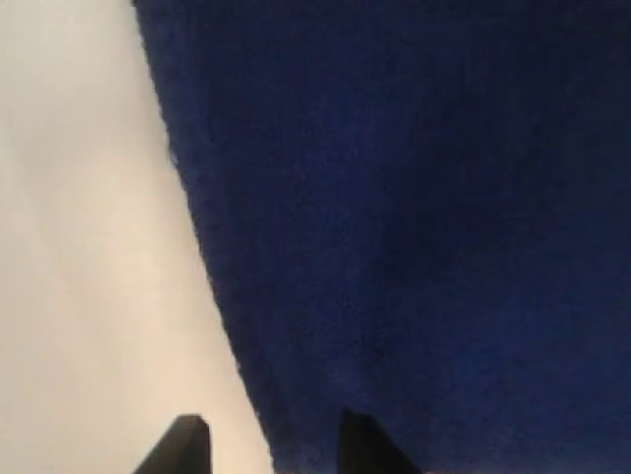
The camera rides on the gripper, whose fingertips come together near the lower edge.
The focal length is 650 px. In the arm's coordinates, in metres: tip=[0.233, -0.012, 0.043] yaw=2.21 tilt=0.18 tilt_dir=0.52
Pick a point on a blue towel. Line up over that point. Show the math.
Blue towel: pixel (439, 188)
Spot straight below the gripper: (274, 383)
Error right in the picture ≈ 0.030 m
Error up in the picture ≈ 0.044 m
Picture right, in the arm's axes = (cos(yaw), sin(yaw)) = (cos(2.21), sin(2.21)) = (-0.597, 0.803)
Picture up, in the arm's axes = (-sin(yaw), cos(yaw)) = (-0.803, -0.597)
Move = error right * picture right + error up * picture up = 0.030 * (-0.597, 0.803) + 0.044 * (-0.803, -0.597) = (-0.053, -0.002) m
Target = tip + move = (0.233, -0.012) + (-0.053, -0.002) = (0.180, -0.014) m
Length of the move = sqrt((-0.053)^2 + (-0.002)^2) = 0.053 m
Lined up to begin with (within 0.02 m)? 0.053 >= 0.02, so no
